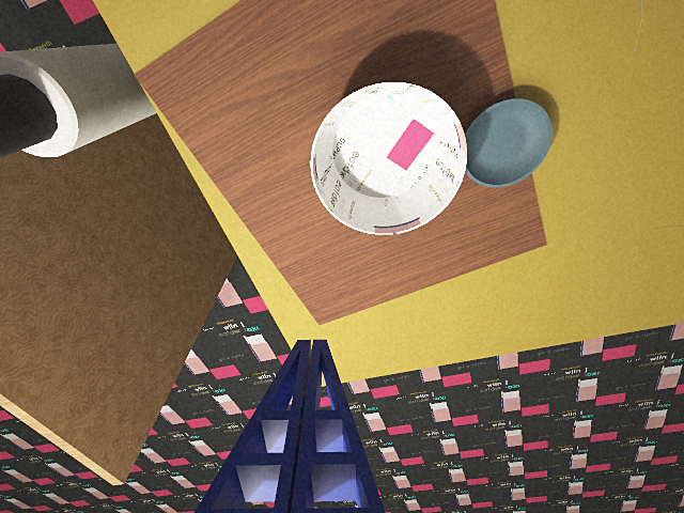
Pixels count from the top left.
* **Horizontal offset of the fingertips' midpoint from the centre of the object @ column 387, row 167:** 0.046 metres
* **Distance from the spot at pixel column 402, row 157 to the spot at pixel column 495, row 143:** 0.091 metres
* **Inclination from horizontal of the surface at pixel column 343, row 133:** 1°
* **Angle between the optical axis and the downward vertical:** 34°
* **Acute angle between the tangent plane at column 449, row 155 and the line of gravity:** 18°
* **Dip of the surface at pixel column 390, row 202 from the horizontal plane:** 67°
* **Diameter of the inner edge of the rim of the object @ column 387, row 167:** 0.130 metres
